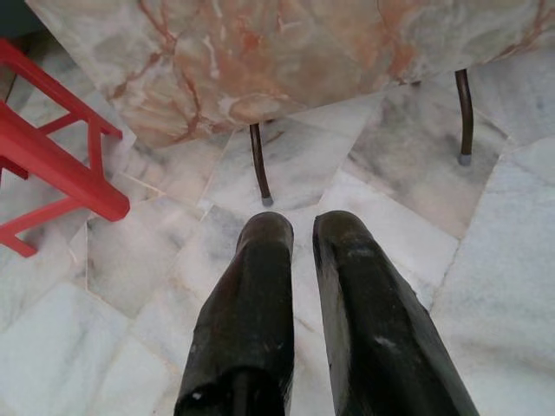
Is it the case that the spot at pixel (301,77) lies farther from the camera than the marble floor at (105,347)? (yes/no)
no
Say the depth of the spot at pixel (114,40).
about 518 mm
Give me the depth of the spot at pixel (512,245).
about 707 mm
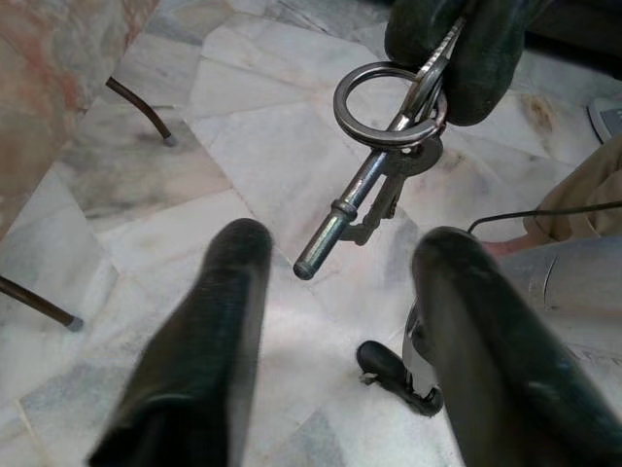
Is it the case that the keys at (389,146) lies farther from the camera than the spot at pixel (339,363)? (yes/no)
no
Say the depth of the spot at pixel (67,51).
about 624 mm
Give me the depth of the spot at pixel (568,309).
about 279 mm
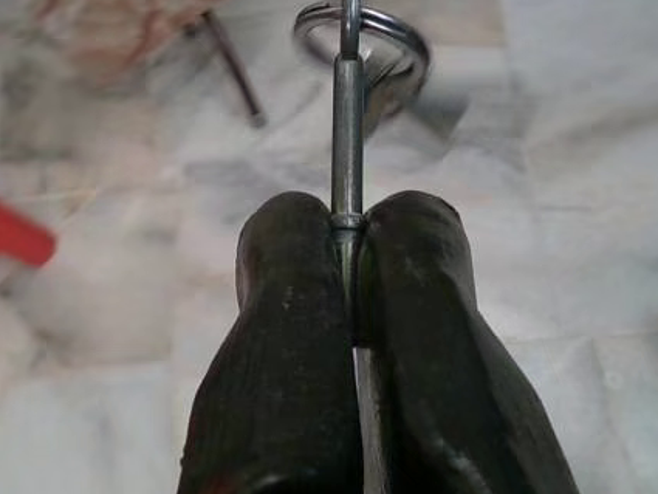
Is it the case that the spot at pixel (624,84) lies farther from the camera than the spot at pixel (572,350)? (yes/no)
yes
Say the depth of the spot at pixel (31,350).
about 977 mm
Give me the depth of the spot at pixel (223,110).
about 1098 mm
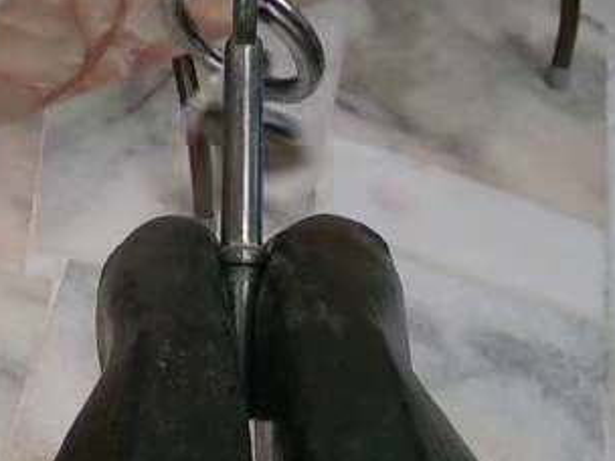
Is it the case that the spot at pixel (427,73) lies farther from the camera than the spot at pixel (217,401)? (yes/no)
yes
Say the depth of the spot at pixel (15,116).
about 636 mm
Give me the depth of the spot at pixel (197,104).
about 801 mm
